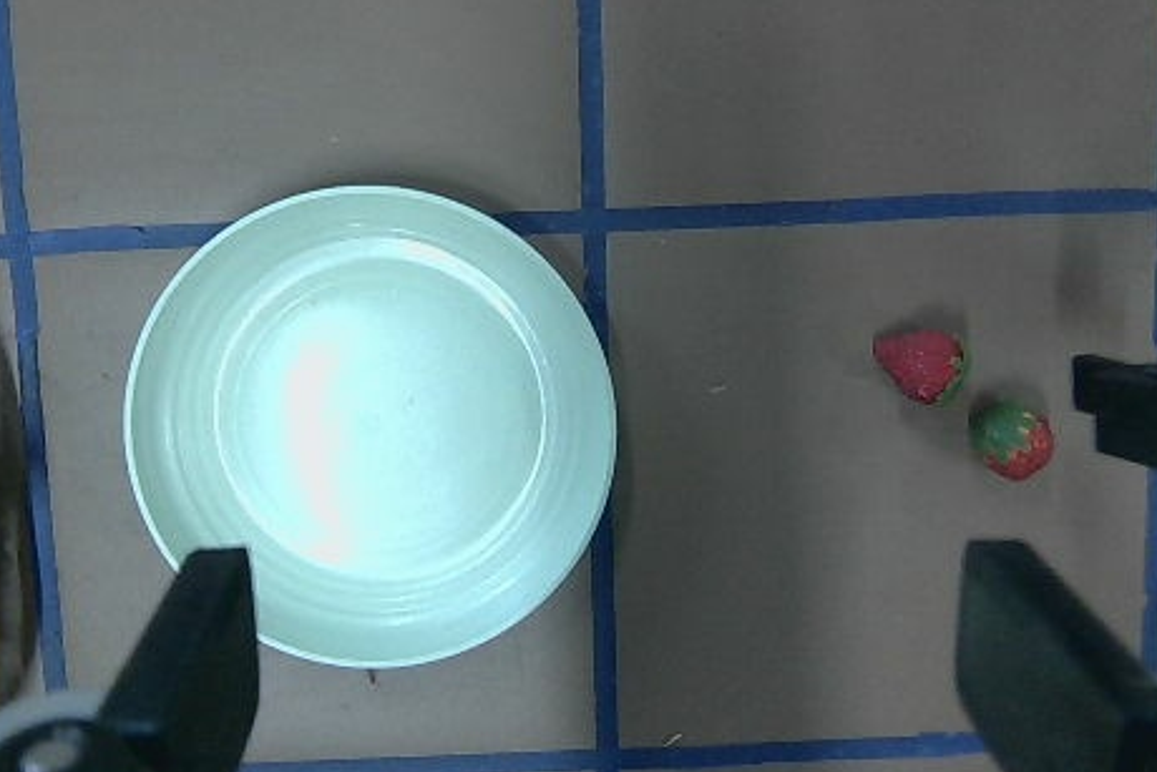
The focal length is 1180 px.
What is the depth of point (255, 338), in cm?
48.4
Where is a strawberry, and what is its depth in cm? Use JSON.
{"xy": [929, 363], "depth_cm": 47.0}
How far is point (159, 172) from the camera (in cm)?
48.5
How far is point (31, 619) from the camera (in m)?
0.506
